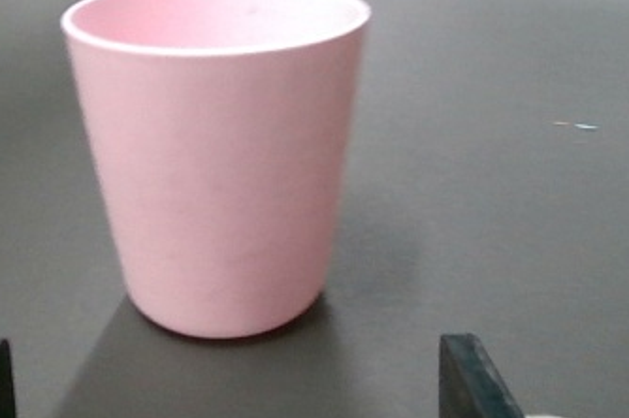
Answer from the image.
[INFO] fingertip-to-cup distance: 5 cm
